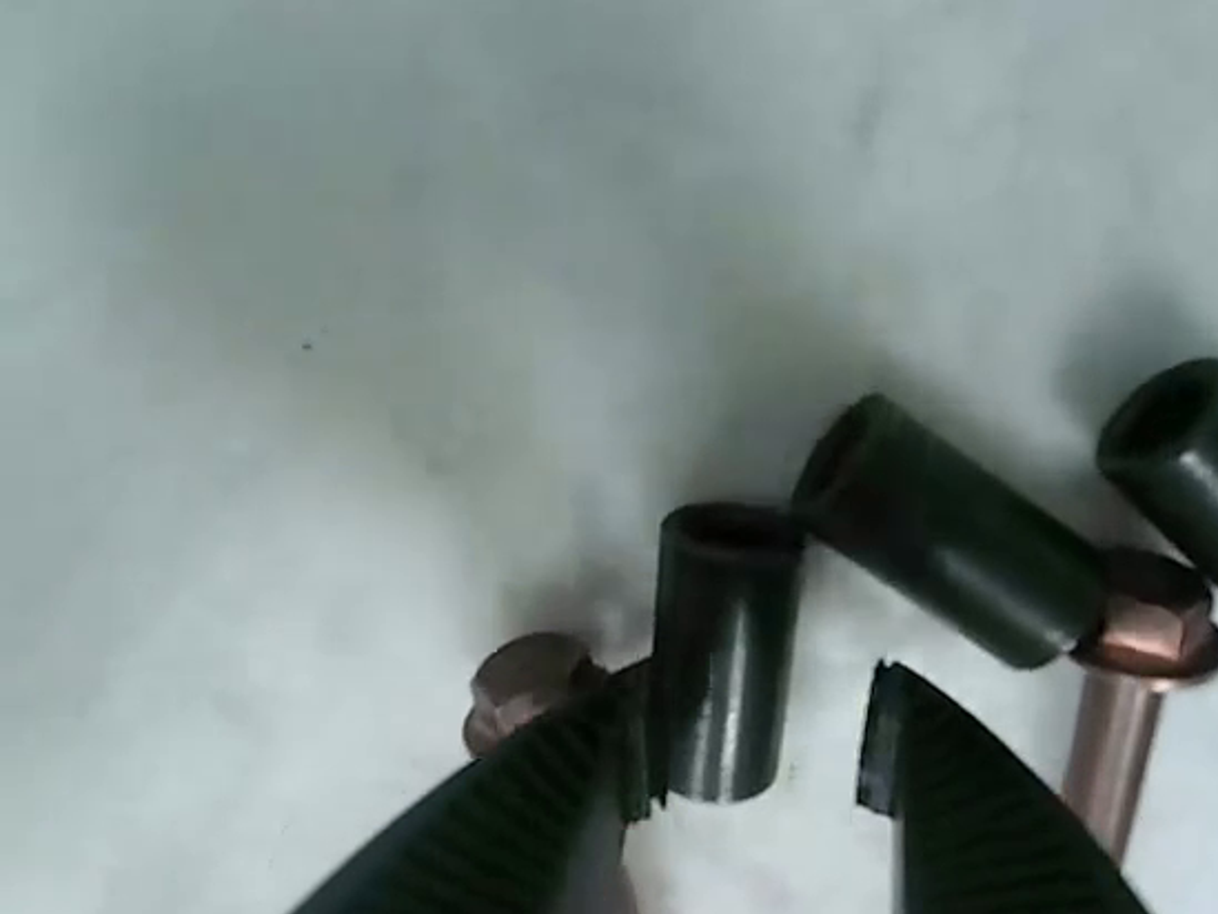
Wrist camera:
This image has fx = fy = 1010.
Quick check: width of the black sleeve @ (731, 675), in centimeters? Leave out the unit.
1.8

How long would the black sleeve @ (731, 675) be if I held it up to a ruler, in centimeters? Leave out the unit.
4.0

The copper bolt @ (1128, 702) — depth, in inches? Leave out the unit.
5.5

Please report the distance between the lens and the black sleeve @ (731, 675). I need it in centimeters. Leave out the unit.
13.1

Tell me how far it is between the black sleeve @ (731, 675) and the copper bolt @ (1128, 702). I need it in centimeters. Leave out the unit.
5.6

